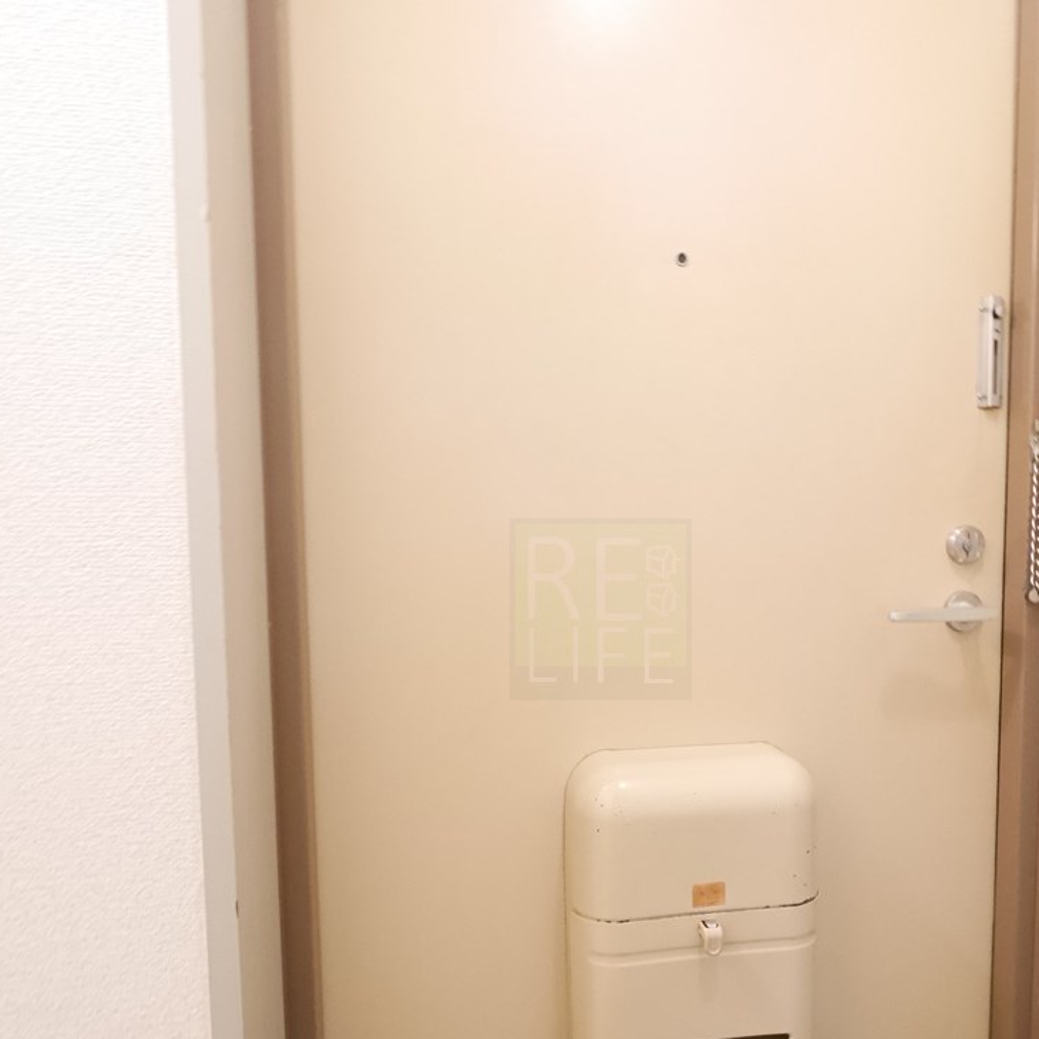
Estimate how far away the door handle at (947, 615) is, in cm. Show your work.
Edge pixels: (892, 623), (980, 597)
Real size ≈ 10.4 cm
Size in the image = √((980 - 892)² + (623 - 597)²) = 92 px
Focal length ≈ 740 px
Distance = focal length × real size / size in the image = 740 × 10.4 / 92 = 83.7 cm
